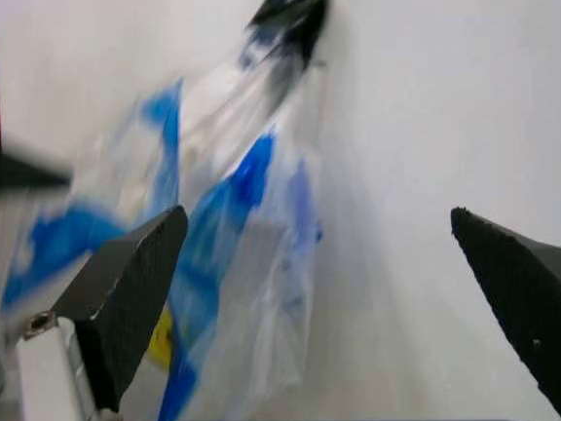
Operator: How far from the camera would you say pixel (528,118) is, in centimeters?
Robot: About 24.4cm.
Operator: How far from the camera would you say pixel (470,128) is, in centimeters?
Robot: About 26.5cm.
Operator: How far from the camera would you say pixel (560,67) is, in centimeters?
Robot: About 23.0cm.
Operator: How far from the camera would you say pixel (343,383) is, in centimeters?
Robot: About 36.8cm.
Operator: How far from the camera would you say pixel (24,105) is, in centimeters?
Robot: About 69.9cm.
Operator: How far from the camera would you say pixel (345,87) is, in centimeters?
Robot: About 31.7cm.
